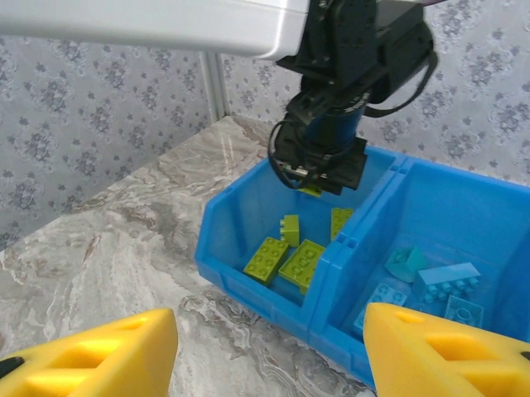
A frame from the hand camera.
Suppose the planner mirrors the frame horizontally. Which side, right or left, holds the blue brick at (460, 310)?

Left

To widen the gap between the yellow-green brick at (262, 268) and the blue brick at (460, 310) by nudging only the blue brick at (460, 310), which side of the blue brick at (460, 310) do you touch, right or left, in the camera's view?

Left

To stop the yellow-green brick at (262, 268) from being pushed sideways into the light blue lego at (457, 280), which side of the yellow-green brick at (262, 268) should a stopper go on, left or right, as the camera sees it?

Right

